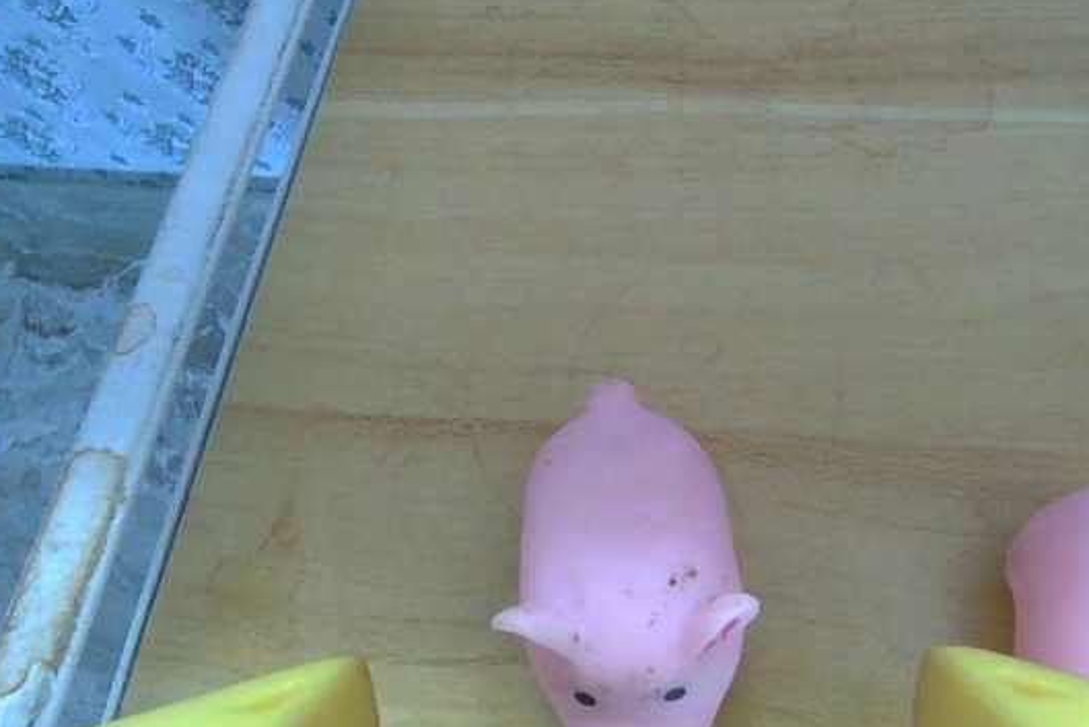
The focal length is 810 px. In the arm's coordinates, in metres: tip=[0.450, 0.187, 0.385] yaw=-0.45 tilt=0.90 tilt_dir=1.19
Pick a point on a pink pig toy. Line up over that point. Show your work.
Pink pig toy: at (624, 573)
Going straight down, the gripper lands at: (649, 694)
Gap right in the image ≈ -0.002 m
Gap up in the image ≈ 0.014 m
Image right, in the arm's axes = (cos(yaw), sin(yaw)) = (cos(-0.45), sin(-0.45)) = (0.900, -0.435)
Image up, in the arm's axes = (-sin(yaw), cos(yaw)) = (0.435, 0.900)
Move = gap right × image right + gap up × image up = -0.002 × (0.900, -0.435) + 0.014 × (0.435, 0.900) = (0.004, 0.013) m
Goal = tip + move = (0.450, 0.187) + (0.004, 0.013) = (0.454, 0.200) m
Distance to move = √(0.004² + 0.013²) = 0.014 m
Lined up already (within 0.02 m)? 0.014 < 0.02, so yes
